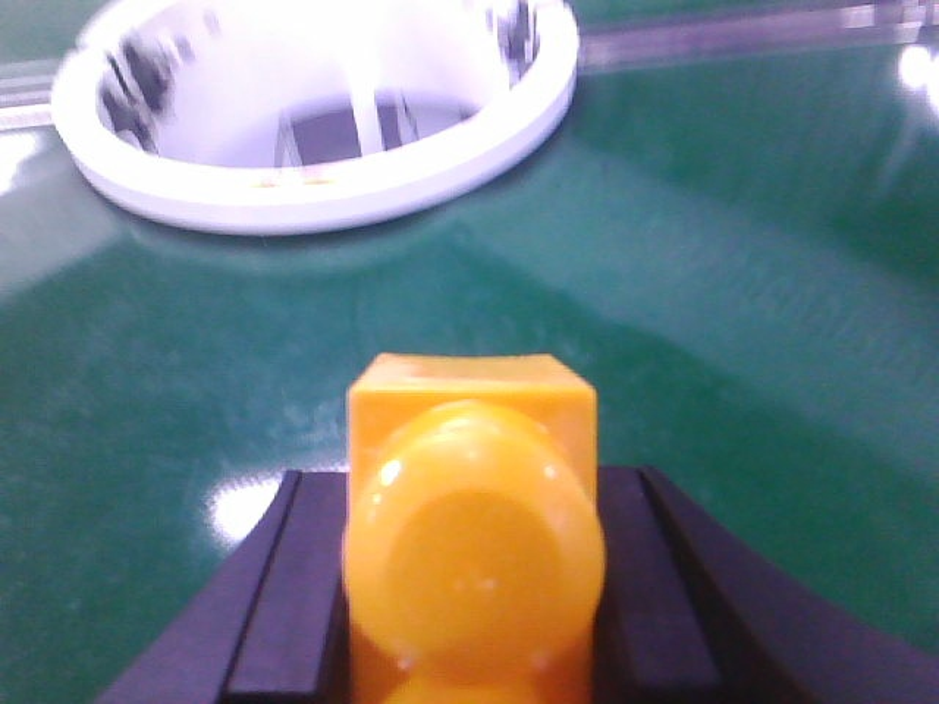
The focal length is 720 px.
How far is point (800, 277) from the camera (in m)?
0.565
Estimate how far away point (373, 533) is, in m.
0.087
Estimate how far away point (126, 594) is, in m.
0.421
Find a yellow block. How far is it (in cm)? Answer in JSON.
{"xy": [474, 565], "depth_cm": 8.6}
